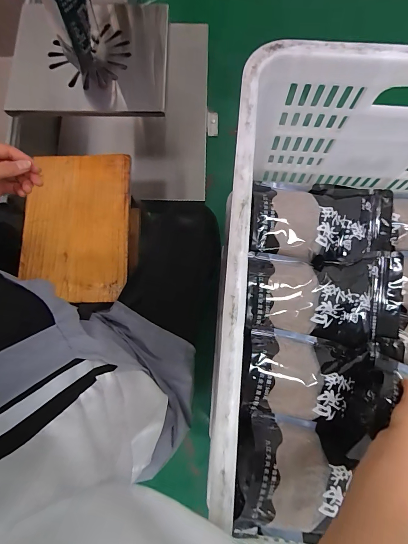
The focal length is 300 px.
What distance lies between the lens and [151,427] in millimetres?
376

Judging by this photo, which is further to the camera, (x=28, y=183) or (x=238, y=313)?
(x=28, y=183)

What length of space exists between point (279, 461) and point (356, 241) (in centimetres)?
35.8

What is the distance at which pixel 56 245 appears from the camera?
60.0cm

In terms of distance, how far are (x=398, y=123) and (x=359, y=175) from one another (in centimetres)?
12.1

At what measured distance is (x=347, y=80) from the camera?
33.6cm

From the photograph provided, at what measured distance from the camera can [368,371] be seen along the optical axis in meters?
0.446

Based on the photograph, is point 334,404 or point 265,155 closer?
point 334,404

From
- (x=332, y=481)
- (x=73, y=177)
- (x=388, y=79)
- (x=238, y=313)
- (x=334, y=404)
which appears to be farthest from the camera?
(x=73, y=177)

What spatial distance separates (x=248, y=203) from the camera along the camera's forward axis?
0.277m

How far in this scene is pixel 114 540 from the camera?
15.4cm

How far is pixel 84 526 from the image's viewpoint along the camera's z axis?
0.501 ft

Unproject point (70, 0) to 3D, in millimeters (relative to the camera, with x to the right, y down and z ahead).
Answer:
(-200, -405, 450)

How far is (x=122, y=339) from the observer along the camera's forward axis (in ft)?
1.654

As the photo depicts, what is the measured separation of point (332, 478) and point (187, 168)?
2.700 feet

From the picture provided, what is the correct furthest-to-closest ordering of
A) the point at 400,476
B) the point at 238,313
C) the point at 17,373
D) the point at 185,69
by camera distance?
the point at 185,69 > the point at 400,476 > the point at 238,313 > the point at 17,373

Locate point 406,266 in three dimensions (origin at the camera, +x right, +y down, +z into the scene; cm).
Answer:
(34.6, -0.9, 51.3)

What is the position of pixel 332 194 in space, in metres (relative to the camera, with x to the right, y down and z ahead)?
(0.218, -0.131, 0.509)

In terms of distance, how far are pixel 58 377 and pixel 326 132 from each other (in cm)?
44.8

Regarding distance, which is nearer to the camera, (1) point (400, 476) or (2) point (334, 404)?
(1) point (400, 476)

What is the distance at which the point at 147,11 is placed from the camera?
0.651 meters

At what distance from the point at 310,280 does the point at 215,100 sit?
1.082 metres

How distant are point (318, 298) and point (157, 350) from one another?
264 mm
